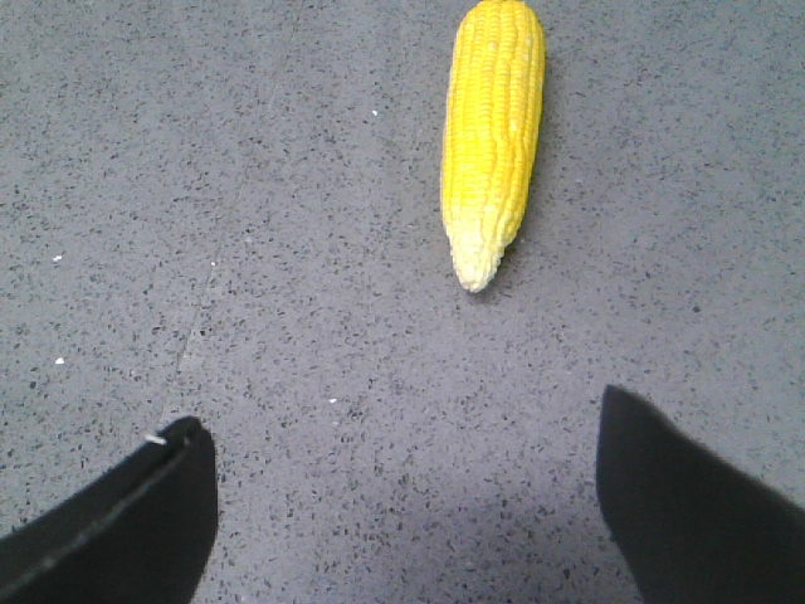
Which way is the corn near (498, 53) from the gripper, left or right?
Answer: right
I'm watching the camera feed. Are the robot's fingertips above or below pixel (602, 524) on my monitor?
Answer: above
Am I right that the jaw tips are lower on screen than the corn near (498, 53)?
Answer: yes
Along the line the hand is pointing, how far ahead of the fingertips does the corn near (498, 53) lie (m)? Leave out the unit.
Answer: 0.251
